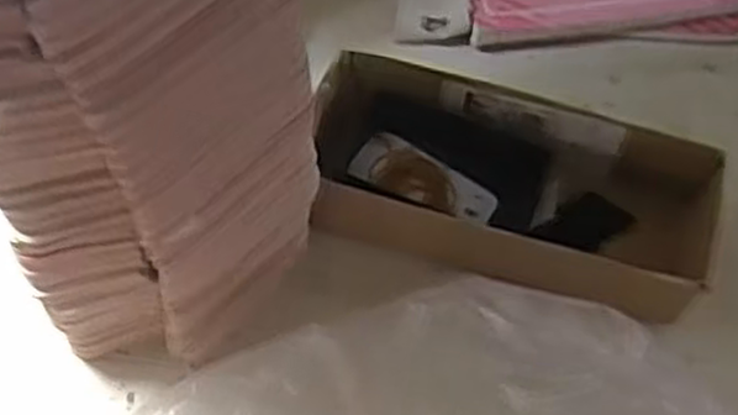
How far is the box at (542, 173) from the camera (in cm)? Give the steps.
Opposite edges: (314, 131), (715, 244)
Actual size ~ 28.5 cm
Size in the image = sqrt((715 - 314)**2 + (244 - 131)**2) = 417 px
Focal length ~ 930 px
Depth = focal length * actual size / size in the image = 930 * 28.5 / 417 = 63.6 cm
